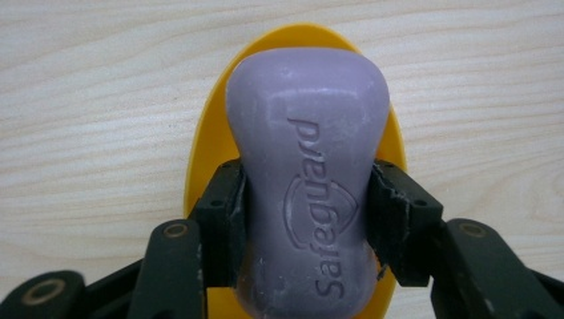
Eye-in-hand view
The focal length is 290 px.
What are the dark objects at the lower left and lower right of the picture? They are the black jaws and linkages of a gripper.
Depth reading at point (x=358, y=305), in millimetres? Format: JSON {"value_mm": 79}
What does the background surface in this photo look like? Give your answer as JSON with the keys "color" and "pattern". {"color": "light beige", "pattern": "wood grain"}
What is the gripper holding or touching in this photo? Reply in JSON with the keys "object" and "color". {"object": "bar of soap", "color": "purple"}
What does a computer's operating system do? It manages the computer's hardware and lets other programs run on it.
